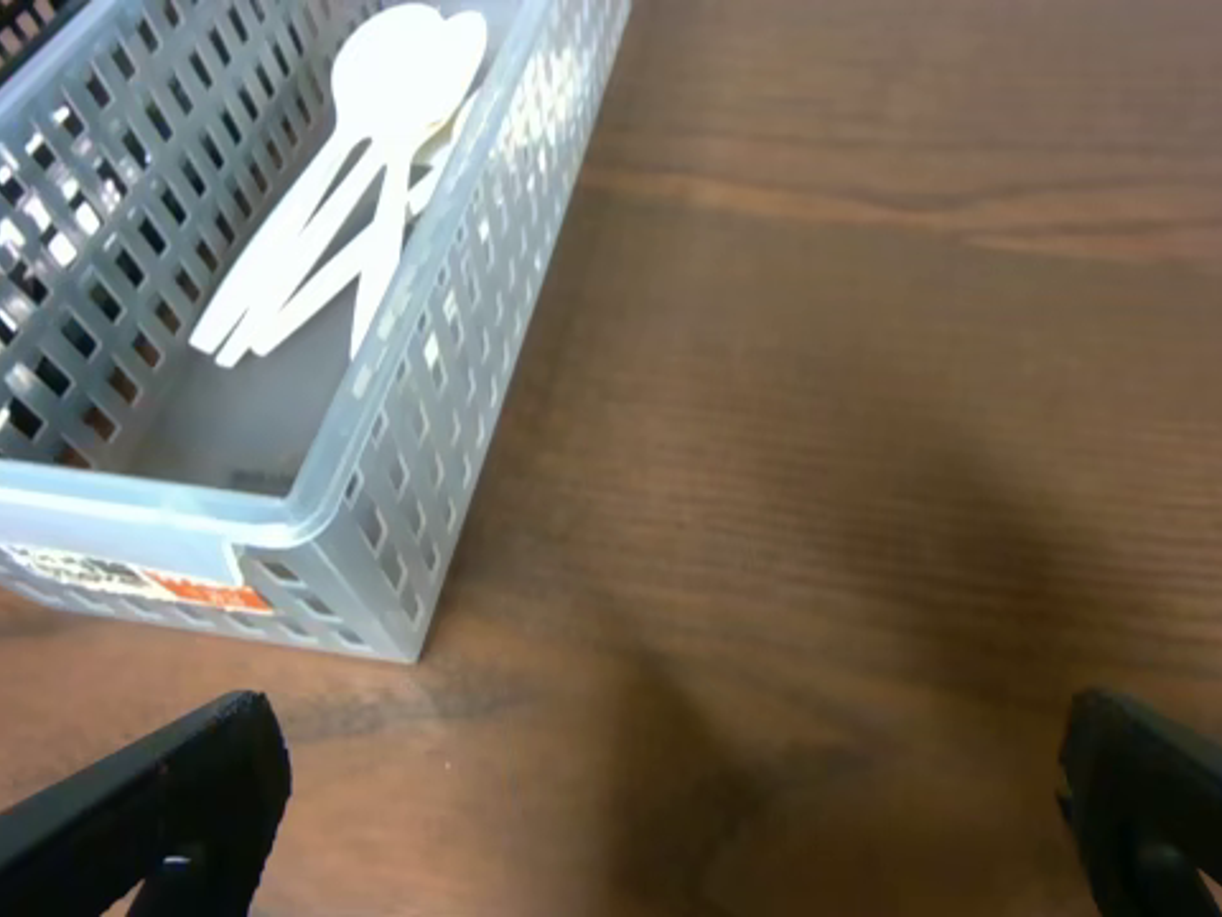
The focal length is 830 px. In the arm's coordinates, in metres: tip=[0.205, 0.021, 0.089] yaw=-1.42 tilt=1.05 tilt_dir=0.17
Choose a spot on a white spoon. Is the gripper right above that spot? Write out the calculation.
White spoon: pixel (271, 263)
Going straight down, the gripper lands at: (668, 890)
Error right in the picture ≈ -0.133 m
Error up in the picture ≈ 0.183 m
Picture right, in the arm's axes = (cos(yaw), sin(yaw)) = (cos(-1.42), sin(-1.42)) = (0.150, -0.989)
Picture up, in the arm's axes = (-sin(yaw), cos(yaw)) = (0.989, 0.150)
Move = error right × picture right + error up × picture up = -0.133 × (0.150, -0.989) + 0.183 × (0.989, 0.150) = (0.161, 0.159) m
Goal = tip + move = (0.205, 0.021) + (0.161, 0.159) = (0.366, 0.180) m
Length of the move = √(0.161² + 0.159²) = 0.226 m
Lined up (within 0.02 m)? 0.226 ≥ 0.02, so no
